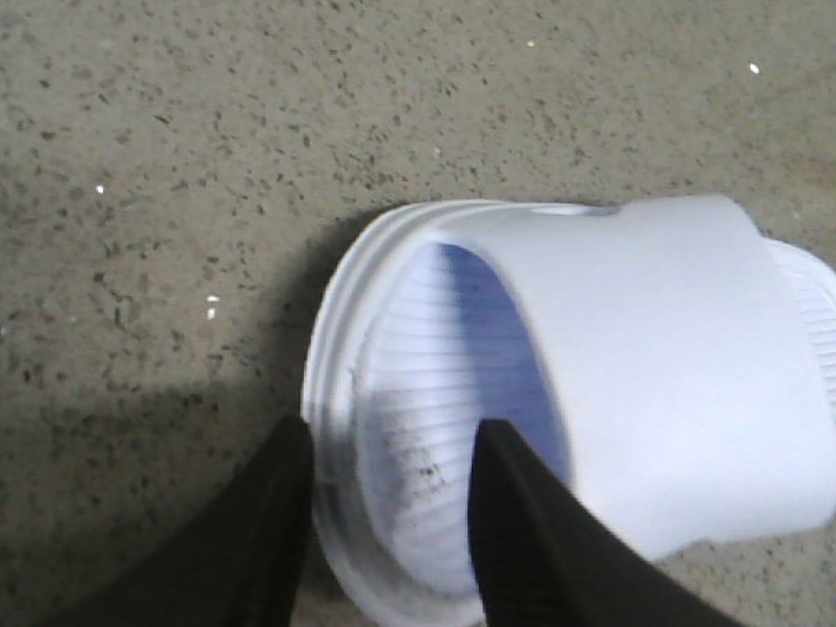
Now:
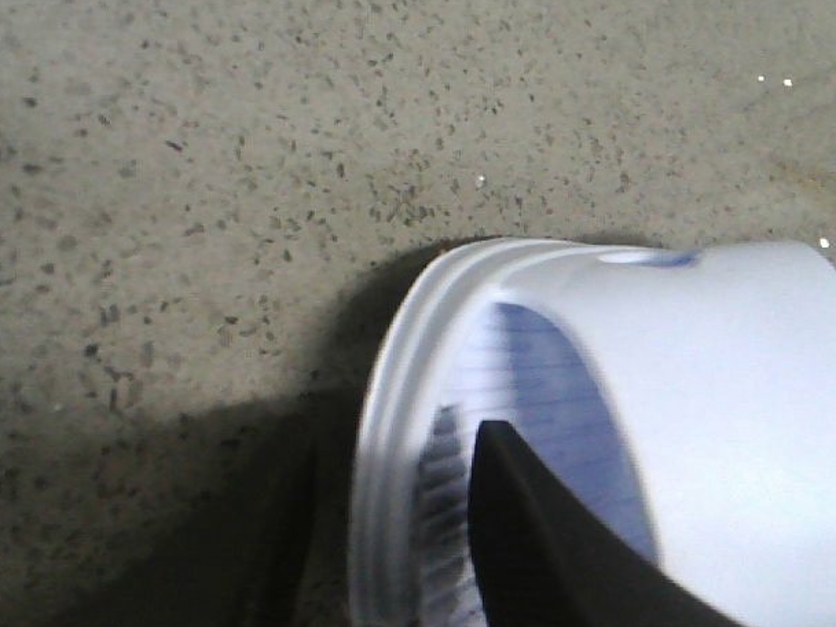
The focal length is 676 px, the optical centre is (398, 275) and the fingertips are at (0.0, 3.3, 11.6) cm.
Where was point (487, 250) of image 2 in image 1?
[433, 206]
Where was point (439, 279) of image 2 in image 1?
[386, 227]
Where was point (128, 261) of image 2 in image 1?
[126, 209]
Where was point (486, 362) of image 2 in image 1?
[430, 297]
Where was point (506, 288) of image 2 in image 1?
[441, 230]
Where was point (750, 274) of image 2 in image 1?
[664, 218]
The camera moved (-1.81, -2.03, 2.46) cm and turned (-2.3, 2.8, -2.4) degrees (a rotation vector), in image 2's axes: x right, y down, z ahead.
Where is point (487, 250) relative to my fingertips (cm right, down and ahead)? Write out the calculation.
In image 1: (433, 206)
Lens distortion: small
Corrected for the turn = (433, 206) rotated by (2.3, -2.8, 2.4) degrees = (403, 179)
Parallax in x = 403 − 487 = -84 px
Pixels from centre = 403 − 398 = 5 px
Depth = (focal length × move right − pixels from centre × move ahead) / parallax = (676 × (-1.81) − 5 × 2.46) / (-84) = (-1223.56 − 12.3) / (-84) = -1235.86 / (-84) = 14.7 cm
Right of the camera = (x − centre x) × depth / focal length = (487 − 398) × 14.7 / 676 = 1.9 cm
Down from the camera = (y − centre y) × depth / focal length = (250 − 275) × 14.7 / 676 = -0.5 cm
Offset = (right, down, depth) − fingertips = (1.9, -0.5, 14.7) − (0.0, 3.3, 11.6) = (1.9, -3.8, 3.1) cm
Is that point where the fingertips would close? no
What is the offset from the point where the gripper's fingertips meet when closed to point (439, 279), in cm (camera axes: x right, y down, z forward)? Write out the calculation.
In image 1: (386, 227)
Lens distortion: small
Corrected for the turn = (386, 227) rotated by (2.3, -2.8, 2.4) degrees = (355, 198)
Parallax in x = 355 − 439 = -84 px
Pixels from centre = 355 − 398 = -43 px
Depth = (focal length × move right − pixels from centre × move ahead) / parallax = (676 × (-1.81) − (-43) × 2.46) / (-84) = (-1223.56 − (-105.78)) / (-84) = -1117.78 / (-84) = 13.3 cm
Right of the camera = (x − centre x) × depth / focal length = (439 − 398) × 13.3 / 676 = 0.8 cm
Down from the camera = (y − centre y) × depth / focal length = (279 − 275) × 13.3 / 676 = 0.1 cm
Offset = (right, down, depth) − fingertips = (0.8, 0.1, 13.3) − (0.0, 3.3, 11.6) = (0.8, -3.2, 1.7) cm
Is that point where the fingertips would close? no
